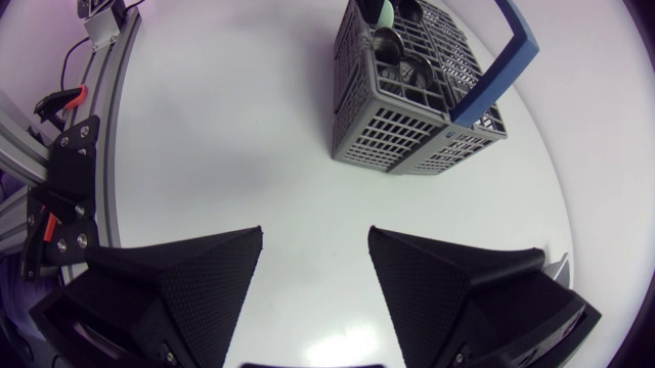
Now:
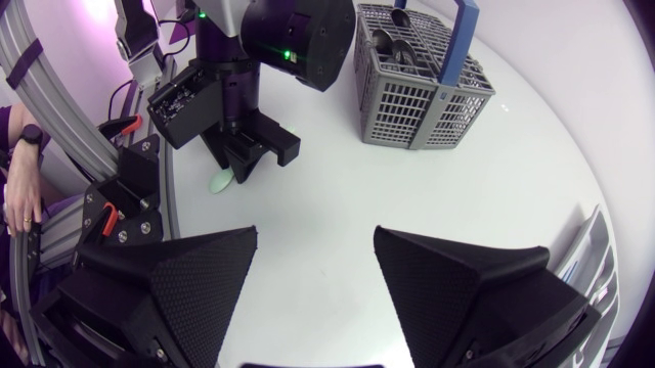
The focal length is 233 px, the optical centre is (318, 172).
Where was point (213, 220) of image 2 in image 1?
[152, 231]
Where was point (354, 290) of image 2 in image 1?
[300, 328]
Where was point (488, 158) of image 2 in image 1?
[470, 192]
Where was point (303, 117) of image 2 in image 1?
[268, 109]
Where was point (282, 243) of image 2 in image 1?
hidden
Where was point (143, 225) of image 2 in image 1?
[79, 237]
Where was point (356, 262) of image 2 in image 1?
[305, 300]
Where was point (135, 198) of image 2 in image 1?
[69, 204]
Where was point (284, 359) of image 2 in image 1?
out of view
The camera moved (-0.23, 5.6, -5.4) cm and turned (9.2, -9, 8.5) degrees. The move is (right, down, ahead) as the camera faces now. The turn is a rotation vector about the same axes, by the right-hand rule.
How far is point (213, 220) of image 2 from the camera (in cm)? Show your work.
In image 1: (152, 231)
Lens distortion: too large to triangulate
Depth ≈ 25.0 cm
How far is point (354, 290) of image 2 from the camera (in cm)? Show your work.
In image 1: (300, 328)
Lens distortion: too large to triangulate
Depth ≈ 21.2 cm
